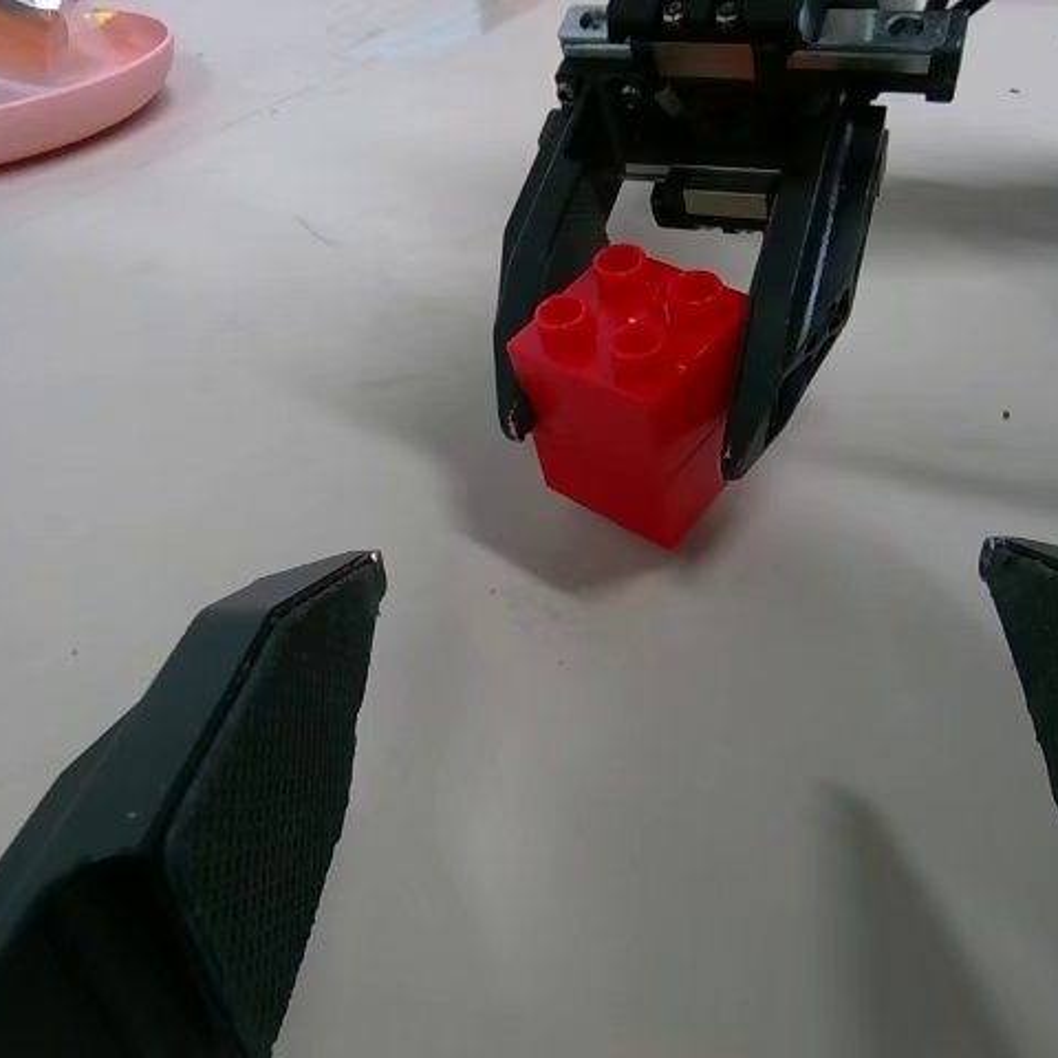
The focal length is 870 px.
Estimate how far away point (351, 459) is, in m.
0.187
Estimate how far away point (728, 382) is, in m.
0.149
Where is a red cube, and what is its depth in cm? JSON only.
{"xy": [627, 386], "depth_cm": 13.6}
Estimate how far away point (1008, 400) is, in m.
0.197
